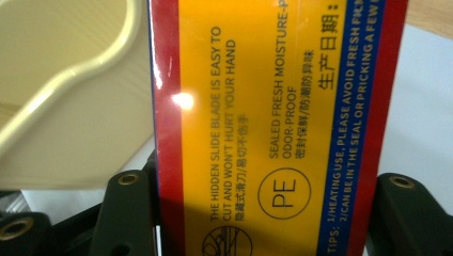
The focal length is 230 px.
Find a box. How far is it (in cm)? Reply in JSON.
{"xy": [274, 68], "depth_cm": 5.9}
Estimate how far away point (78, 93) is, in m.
0.194
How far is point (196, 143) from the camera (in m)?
0.064
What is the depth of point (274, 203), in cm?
6.8
